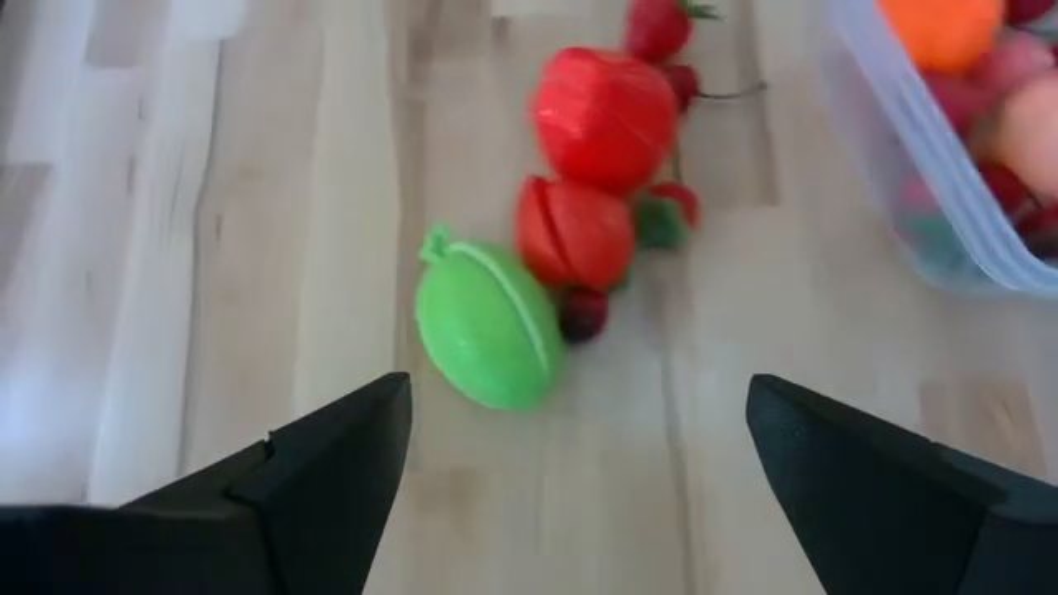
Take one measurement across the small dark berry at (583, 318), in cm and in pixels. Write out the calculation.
Actual span ~ 2.1 cm
Edges: (583, 290), (583, 341)
Span in the image = 341 - 290 = 51 px
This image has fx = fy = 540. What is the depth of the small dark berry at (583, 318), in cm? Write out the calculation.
Distance = focal length * actual span / span in the image = 540 * 2.1 / 51 = 22.2 cm
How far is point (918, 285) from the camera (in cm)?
22.8
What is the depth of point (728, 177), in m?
0.246
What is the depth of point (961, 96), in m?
0.216
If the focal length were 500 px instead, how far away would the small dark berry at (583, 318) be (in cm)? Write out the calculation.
Distance = focal length * actual span / span in the image = 500 * 2.1 / 51 = 20.6 cm
